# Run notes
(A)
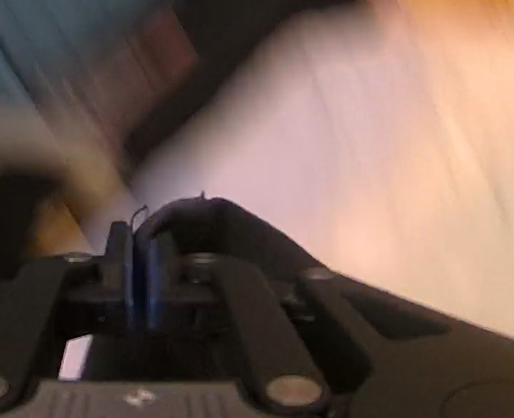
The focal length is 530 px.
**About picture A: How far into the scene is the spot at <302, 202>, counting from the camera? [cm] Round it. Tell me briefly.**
Somewhere near 36cm.

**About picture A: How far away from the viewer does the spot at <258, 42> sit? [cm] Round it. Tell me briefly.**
Its depth is about 84cm.

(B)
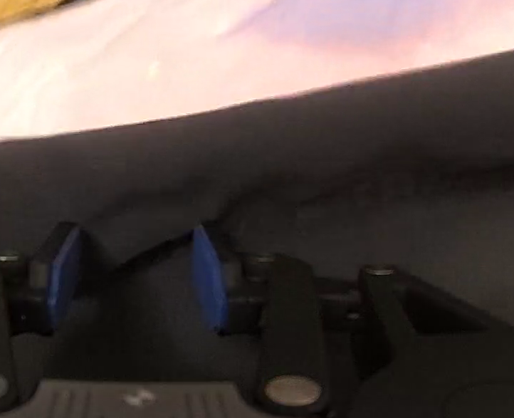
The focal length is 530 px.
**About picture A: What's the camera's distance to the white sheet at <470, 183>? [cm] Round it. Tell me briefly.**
Roughly 29cm from the viewpoint.

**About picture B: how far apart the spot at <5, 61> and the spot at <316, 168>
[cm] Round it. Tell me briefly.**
Straight line: 27cm.

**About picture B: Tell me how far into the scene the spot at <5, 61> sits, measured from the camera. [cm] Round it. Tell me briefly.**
Somewhere near 32cm.

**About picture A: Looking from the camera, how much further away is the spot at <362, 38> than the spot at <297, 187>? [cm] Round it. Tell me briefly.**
The spot at <362, 38> is farther by 11cm.

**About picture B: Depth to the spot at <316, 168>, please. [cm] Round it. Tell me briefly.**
I'd say 14cm.

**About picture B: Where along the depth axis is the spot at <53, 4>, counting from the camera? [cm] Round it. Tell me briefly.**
Estimated at 76cm.

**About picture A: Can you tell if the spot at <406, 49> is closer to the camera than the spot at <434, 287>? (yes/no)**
No.

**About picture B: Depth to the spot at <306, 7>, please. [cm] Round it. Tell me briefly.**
Its depth is about 30cm.

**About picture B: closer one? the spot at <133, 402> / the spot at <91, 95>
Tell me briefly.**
The spot at <133, 402> is nearer.

